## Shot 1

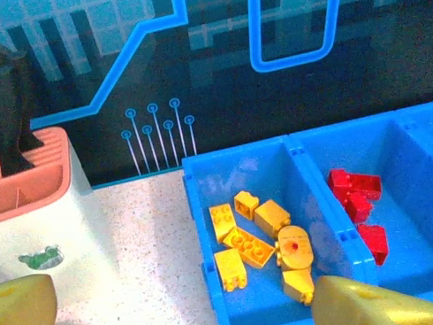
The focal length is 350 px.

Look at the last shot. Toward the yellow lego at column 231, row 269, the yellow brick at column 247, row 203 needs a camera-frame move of 3.3 cm to the left, 7.7 cm down and 7.0 cm back.
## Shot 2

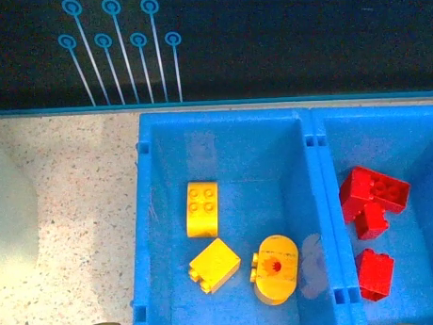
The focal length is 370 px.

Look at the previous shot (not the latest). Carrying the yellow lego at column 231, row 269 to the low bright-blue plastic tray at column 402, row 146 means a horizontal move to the right in the frame.
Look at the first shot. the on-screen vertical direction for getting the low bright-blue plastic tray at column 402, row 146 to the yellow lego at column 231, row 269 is down
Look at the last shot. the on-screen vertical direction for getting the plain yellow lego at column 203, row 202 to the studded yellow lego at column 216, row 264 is down
